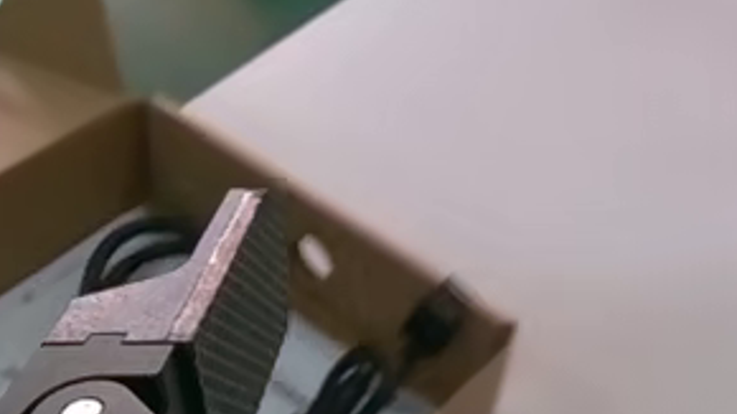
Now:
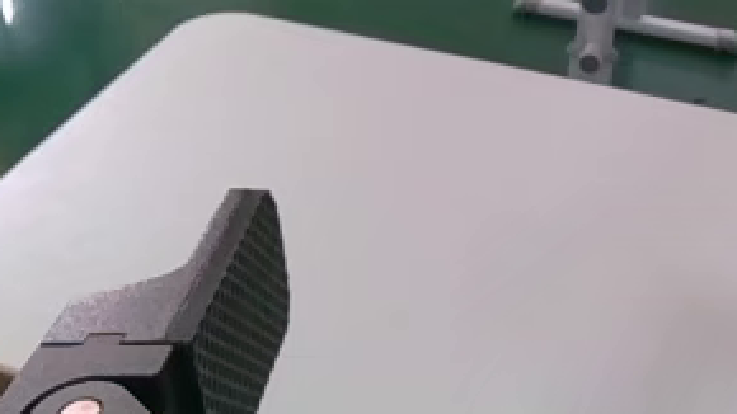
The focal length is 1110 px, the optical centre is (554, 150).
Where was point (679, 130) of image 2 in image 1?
out of view
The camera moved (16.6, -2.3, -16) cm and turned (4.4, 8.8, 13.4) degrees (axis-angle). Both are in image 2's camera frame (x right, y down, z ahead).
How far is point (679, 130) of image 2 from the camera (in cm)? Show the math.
In image 1: out of view, so can't triangulate
Depth by eye ≈ 87.9 cm
